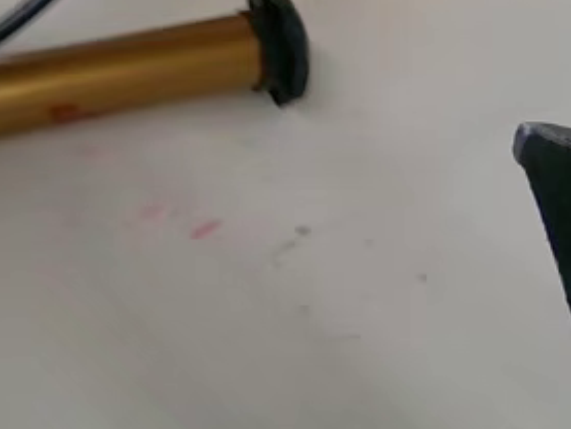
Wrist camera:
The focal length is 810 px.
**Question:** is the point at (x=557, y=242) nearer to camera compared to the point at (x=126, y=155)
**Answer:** yes

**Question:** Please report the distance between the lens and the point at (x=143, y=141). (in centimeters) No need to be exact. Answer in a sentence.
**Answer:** Seen from the camera, the point at (x=143, y=141) lies at a depth of 28 cm.

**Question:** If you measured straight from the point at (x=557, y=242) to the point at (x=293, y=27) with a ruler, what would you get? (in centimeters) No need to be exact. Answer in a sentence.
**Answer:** Between the point at (x=557, y=242) and the point at (x=293, y=27), the distance is 20 cm.

